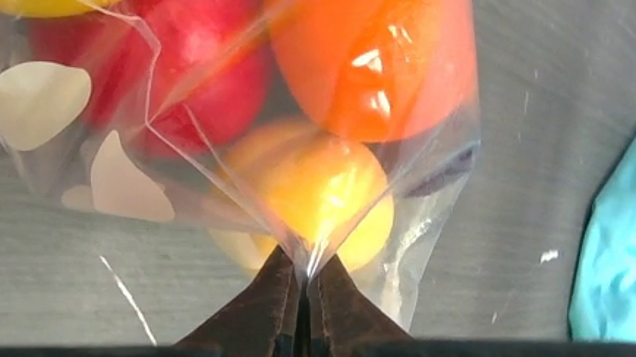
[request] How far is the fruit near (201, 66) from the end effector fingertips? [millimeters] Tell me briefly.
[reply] The gap is 81 mm.
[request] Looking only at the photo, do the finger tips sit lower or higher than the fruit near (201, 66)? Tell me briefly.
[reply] The finger tips are lower in the photo.
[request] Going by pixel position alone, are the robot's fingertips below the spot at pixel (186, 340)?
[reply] No.
